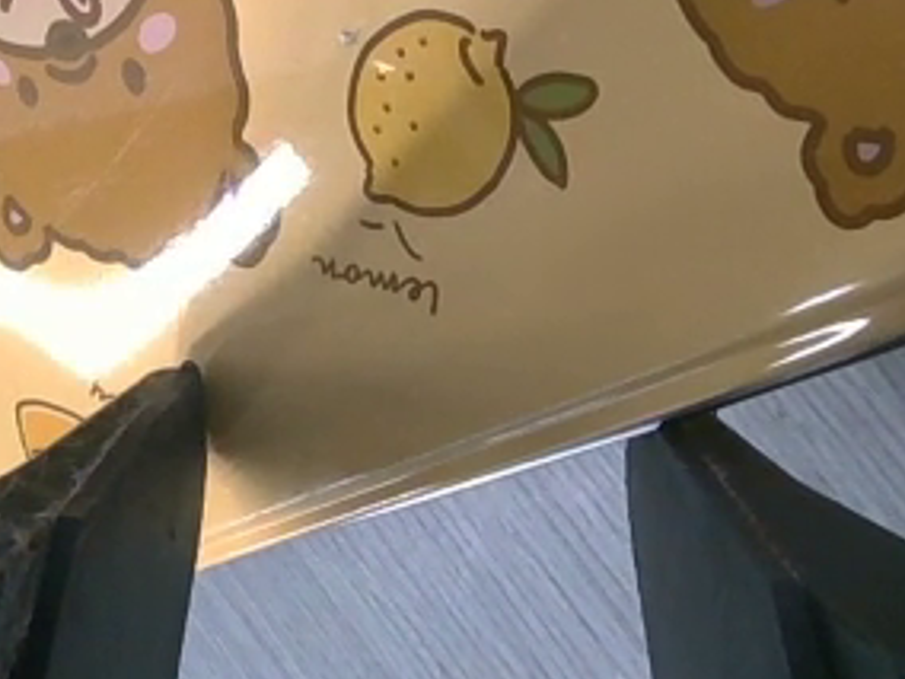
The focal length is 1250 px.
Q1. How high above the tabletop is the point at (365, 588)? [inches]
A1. 0.0

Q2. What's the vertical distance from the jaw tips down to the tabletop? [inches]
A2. 1.7

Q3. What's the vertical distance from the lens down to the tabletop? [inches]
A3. 5.7

